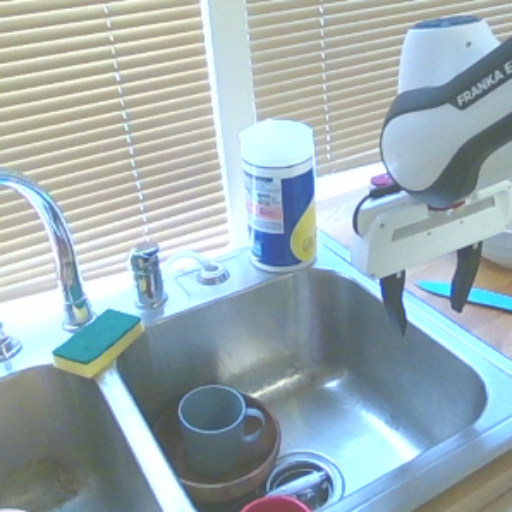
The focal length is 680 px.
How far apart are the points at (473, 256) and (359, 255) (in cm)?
15.8
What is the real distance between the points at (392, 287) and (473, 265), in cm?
11.1
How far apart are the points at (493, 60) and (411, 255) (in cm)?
29.1
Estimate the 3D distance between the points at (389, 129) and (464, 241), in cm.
24.2
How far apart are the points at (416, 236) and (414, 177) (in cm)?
17.7
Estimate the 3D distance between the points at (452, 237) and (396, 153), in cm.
21.9
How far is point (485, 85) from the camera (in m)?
0.484
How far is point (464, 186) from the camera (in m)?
0.533
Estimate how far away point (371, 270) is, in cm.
69.6
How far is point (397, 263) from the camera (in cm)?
71.0
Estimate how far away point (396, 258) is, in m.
0.706
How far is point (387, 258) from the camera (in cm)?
70.0
